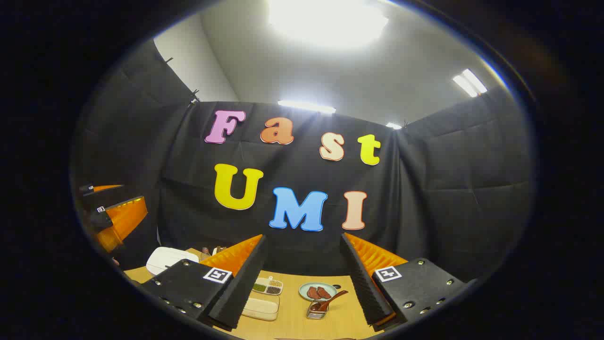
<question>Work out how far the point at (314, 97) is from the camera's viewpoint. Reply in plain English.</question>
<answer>Its depth is about 2468 millimetres.</answer>
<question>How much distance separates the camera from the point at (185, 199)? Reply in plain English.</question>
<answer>I'd estimate 775 millimetres.</answer>
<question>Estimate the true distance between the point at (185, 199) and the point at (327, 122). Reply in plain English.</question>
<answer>Just about 1217 millimetres.</answer>
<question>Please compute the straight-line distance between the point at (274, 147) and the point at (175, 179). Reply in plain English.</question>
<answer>About 760 millimetres apart.</answer>
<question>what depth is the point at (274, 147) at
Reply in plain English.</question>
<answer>Approximately 970 millimetres.</answer>
